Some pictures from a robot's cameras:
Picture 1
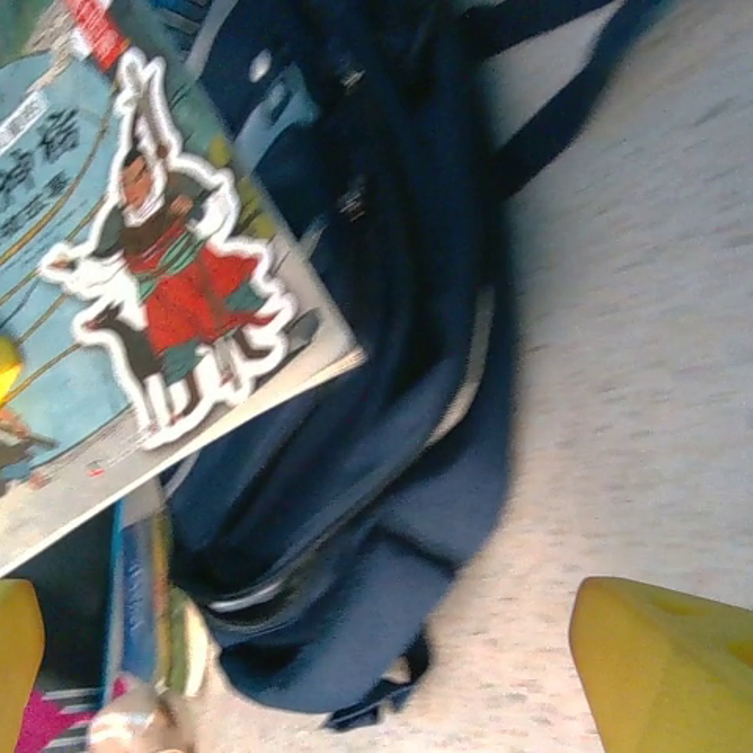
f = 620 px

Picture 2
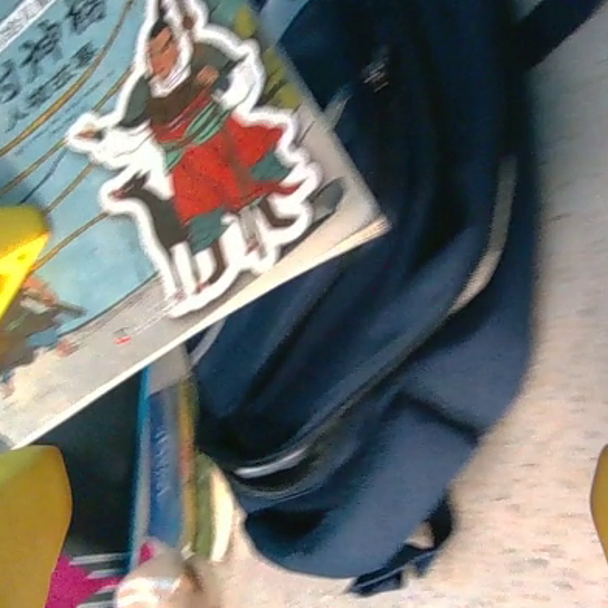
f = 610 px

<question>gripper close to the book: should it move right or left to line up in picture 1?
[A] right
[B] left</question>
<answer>B</answer>
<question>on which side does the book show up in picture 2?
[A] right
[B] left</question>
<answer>B</answer>
